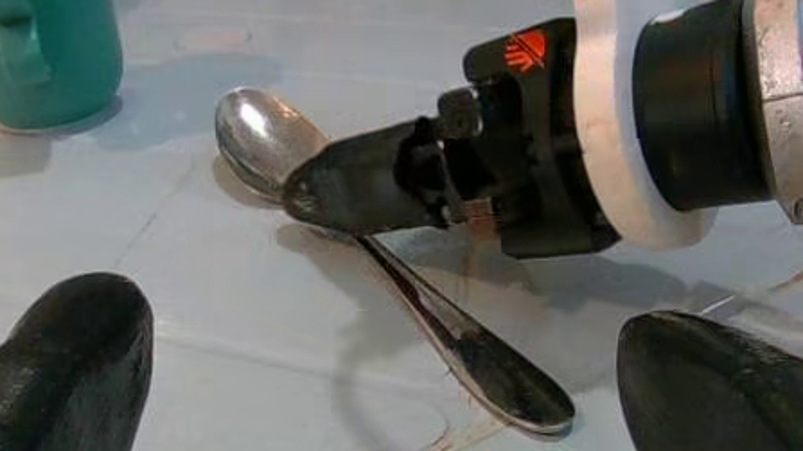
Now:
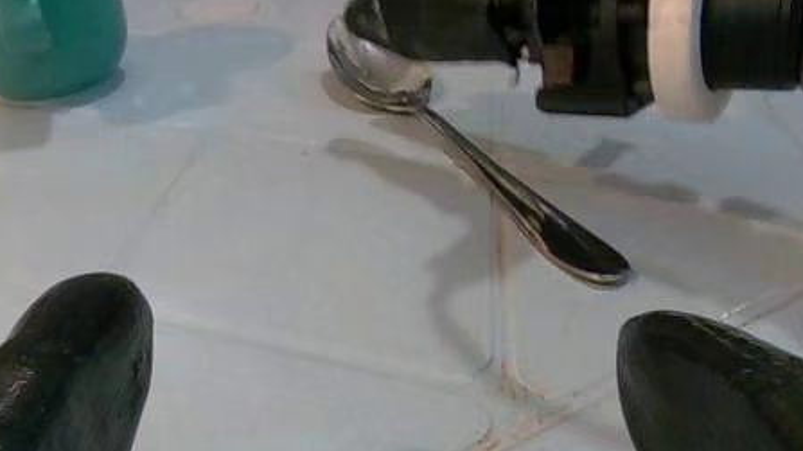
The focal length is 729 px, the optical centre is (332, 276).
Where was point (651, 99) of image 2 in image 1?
moved
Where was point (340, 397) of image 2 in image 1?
[309, 403]
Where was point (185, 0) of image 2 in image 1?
[182, 31]
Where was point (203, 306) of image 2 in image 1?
[187, 320]
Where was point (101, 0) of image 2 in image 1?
[98, 34]
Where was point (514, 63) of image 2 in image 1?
moved
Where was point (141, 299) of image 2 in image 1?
on the gripper
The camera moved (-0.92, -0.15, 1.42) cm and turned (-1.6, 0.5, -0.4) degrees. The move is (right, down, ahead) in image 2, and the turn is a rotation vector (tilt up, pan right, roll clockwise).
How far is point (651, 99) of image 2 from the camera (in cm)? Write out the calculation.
In image 1: it moved, so can't triangulate
Estimated depth ≈ 20.0 cm
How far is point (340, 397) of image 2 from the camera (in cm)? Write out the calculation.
In image 1: (309, 403)
Lens distortion: small
Corrected for the turn = (309, 403) rotated by (1.6, -0.5, 0.4) degrees = (302, 382)
Disparity in x = 302 - 340 = -38 px
Pixels from centre = 302 - 332 = -30 px
Depth = (focal length × move right - pixels from centre × move ahead) / disparity = (729 × (-0.92) - (-30) × 1.42) / (-38) = (-670.68 - (-42.6)) / (-38) = -628.08 / (-38) = 16.5 cm
